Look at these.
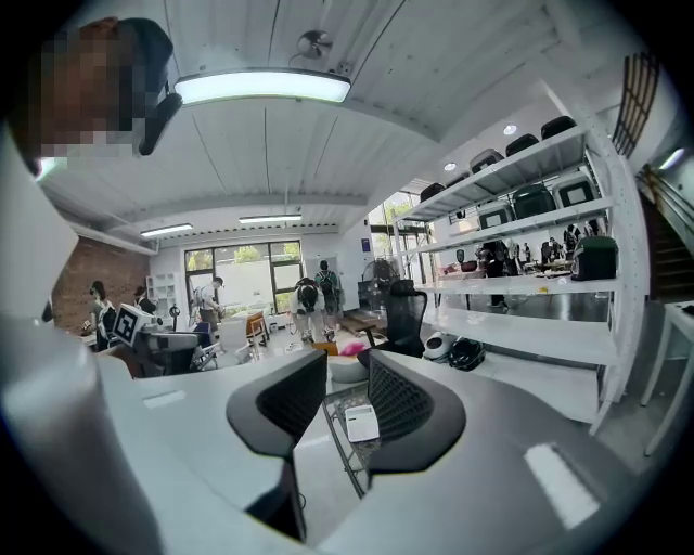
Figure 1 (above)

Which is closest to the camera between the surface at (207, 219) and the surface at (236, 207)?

The surface at (236, 207).

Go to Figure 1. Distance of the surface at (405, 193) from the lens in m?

Roughly 6.77 m.

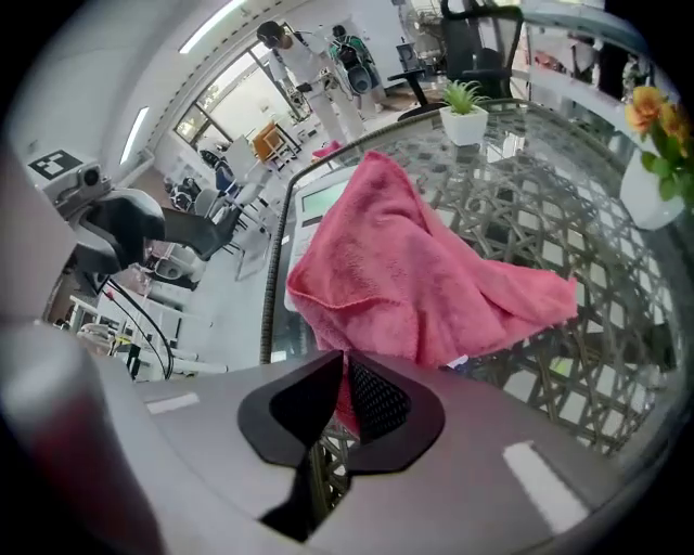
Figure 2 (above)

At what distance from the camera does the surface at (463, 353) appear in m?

Roughly 0.09 m.

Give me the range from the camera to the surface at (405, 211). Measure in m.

Roughly 0.12 m.

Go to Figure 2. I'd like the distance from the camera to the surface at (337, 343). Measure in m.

Roughly 0.12 m.

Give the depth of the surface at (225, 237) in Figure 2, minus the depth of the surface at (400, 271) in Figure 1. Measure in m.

-0.77 m.

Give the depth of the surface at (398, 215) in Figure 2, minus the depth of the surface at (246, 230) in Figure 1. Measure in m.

-3.78 m.

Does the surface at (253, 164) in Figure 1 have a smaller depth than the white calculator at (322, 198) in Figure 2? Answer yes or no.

No.

